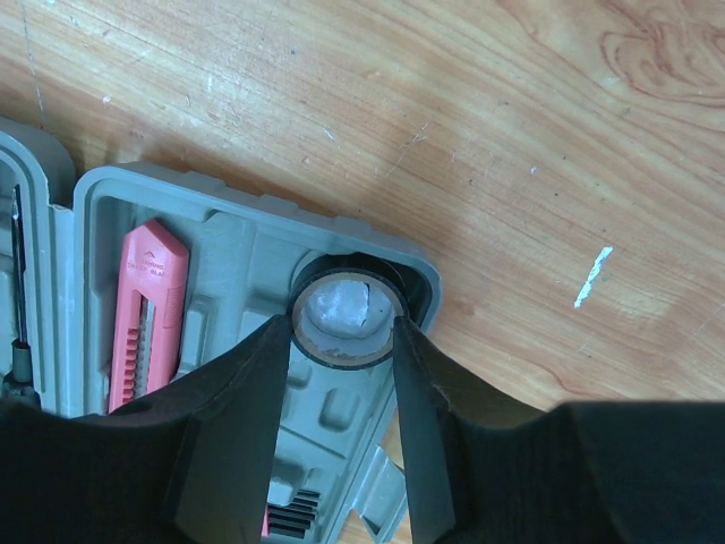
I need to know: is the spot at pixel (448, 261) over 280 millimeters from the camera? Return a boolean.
False

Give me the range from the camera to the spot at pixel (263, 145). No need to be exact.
About 150 millimeters.

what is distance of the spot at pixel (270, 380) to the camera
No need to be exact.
About 114 millimeters.

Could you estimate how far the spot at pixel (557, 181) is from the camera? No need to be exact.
About 147 millimeters.

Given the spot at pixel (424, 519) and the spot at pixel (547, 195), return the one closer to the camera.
The spot at pixel (424, 519).

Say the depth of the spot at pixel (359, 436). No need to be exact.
About 192 millimeters.

